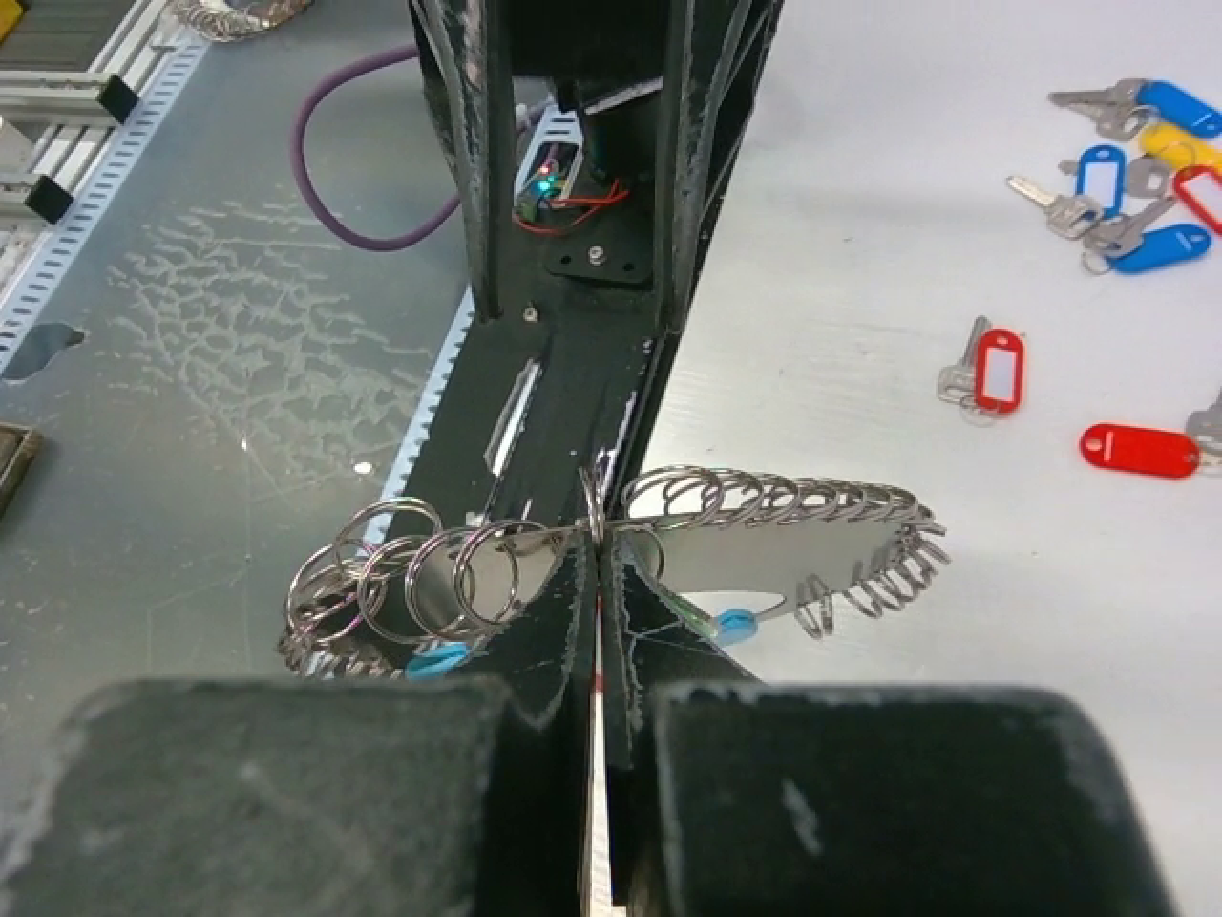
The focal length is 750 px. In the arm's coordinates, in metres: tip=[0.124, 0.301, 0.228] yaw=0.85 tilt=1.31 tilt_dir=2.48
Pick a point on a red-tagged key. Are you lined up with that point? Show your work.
Red-tagged key: at (1114, 447)
Spot straight below the gripper: (699, 685)
Error right in the picture ≈ 0.200 m
Error up in the picture ≈ 0.100 m
Picture right, in the arm's axes = (cos(yaw), sin(yaw)) = (cos(0.85), sin(0.85)) = (0.660, 0.751)
Picture up, in the arm's axes = (-sin(yaw), cos(yaw)) = (-0.751, 0.660)
Move = error right × picture right + error up × picture up = 0.200 × (0.660, 0.751) + 0.100 × (-0.751, 0.660) = (0.057, 0.216) m
New position = tip + move = (0.124, 0.301) + (0.057, 0.216) = (0.181, 0.517) m
Distance to move = √(0.057² + 0.216²) = 0.223 m
Lined up (within 0.02 m)? 0.223 ≥ 0.02, so no
